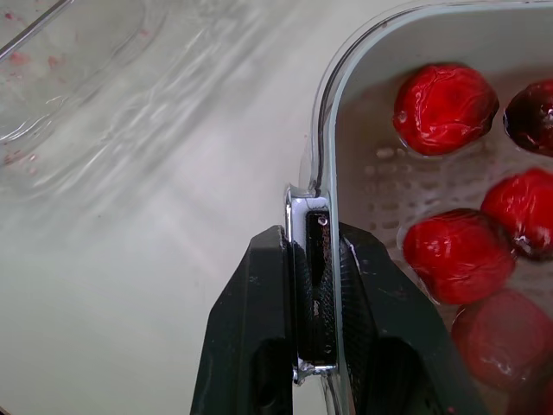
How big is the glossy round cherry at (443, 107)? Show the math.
Real size ≈ 2.7 cm
Edges: (418, 72), (468, 143)
Size in pixels = √((468 - 418)² + (143 - 72)²) = 87 px
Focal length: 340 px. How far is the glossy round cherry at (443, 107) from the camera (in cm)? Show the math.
Distance = focal length × real size / size in pixels = 340 × 2.7 / 87 = 10.6 cm
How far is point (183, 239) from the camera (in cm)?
16.0
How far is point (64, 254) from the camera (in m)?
0.158
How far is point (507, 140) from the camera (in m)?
0.132
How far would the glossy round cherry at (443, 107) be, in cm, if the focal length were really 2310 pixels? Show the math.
Distance = focal length × real size / size in pixels = 2310 × 2.7 / 87 = 71.7 cm
